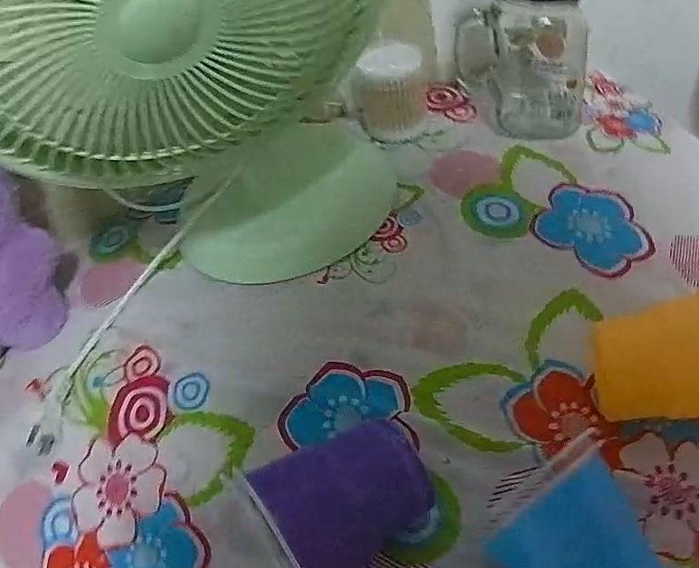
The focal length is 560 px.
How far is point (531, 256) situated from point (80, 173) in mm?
278

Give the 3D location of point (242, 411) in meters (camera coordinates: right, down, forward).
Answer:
(-0.064, 0.075, 0.321)

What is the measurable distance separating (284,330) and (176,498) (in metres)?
0.126

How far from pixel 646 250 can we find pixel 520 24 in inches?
7.31

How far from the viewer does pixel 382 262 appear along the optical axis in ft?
1.236

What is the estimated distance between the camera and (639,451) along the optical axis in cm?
26.0

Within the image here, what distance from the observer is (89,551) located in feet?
0.906

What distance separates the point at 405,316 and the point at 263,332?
92mm

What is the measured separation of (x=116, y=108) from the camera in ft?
0.733

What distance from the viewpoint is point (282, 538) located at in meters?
0.202

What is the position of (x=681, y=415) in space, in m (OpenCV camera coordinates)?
(0.173, 0.058, 0.245)

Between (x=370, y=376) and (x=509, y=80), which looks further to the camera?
(x=509, y=80)

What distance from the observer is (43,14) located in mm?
178

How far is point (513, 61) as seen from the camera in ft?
1.287

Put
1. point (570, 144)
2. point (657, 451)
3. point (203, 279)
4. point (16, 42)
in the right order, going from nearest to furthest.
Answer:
point (16, 42) < point (657, 451) < point (203, 279) < point (570, 144)

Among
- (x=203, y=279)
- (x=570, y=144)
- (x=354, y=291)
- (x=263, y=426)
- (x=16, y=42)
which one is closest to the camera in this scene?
(x=16, y=42)

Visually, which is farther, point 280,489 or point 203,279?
point 203,279

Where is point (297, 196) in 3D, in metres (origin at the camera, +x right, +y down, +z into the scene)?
(-0.037, -0.065, 0.405)

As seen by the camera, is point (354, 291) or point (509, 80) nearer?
point (354, 291)

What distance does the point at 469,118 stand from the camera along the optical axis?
0.477 m

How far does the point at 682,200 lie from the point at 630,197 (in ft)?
0.147

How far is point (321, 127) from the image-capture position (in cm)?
46.0

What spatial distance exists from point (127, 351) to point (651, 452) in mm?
343
